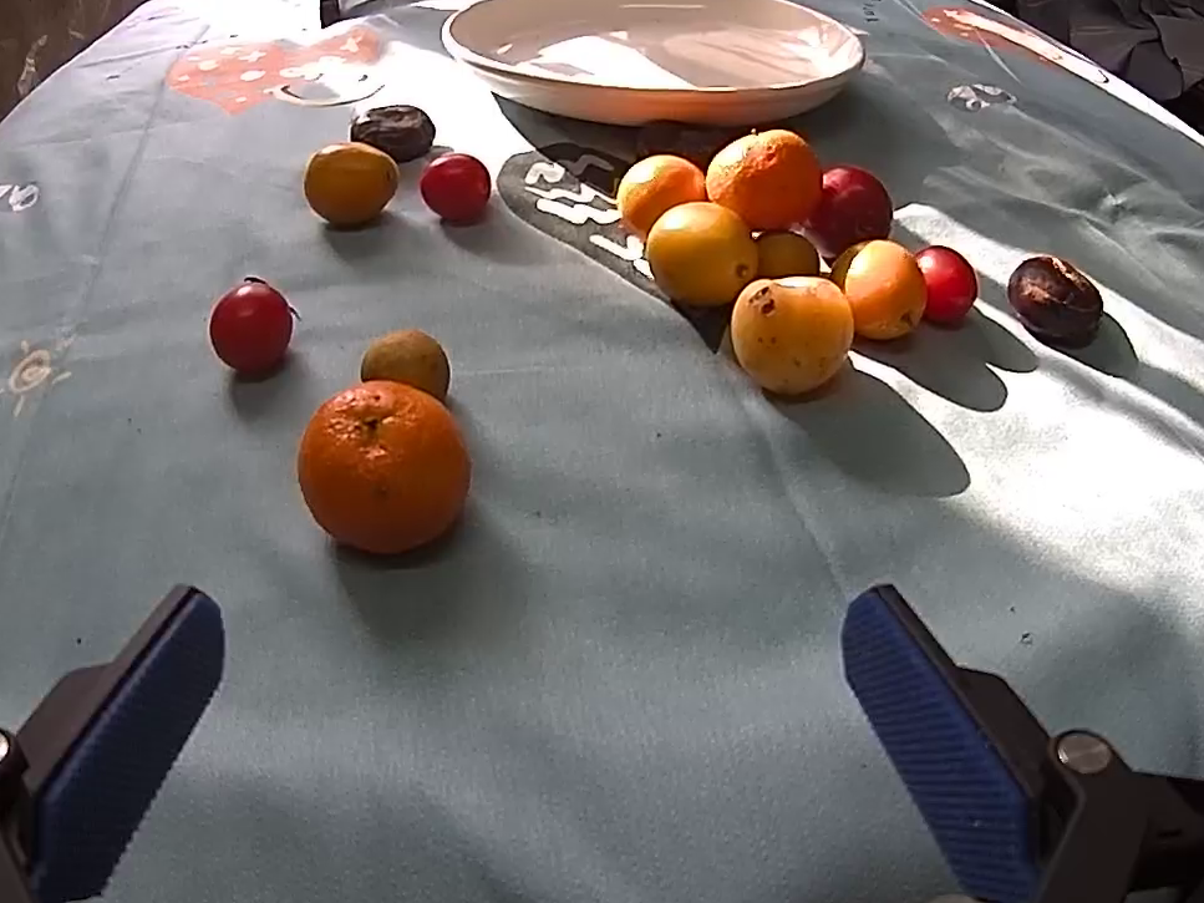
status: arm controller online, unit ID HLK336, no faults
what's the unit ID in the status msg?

The unit ID is HLK336.

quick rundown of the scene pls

Assorted round fruit in orange, yellow, red and dark brown is scattered over a pale blue-green printed cloth, with a cluster toward the right. A shallow, light-coloured dish sits at the back, and bright sunlight falls across part of the cloth. Two blue-padded gripper jaws show at the bottom corners.

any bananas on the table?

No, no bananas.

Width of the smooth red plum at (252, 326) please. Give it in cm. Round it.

3 centimetres

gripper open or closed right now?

The gripper is open, with its two jaws wide apart.

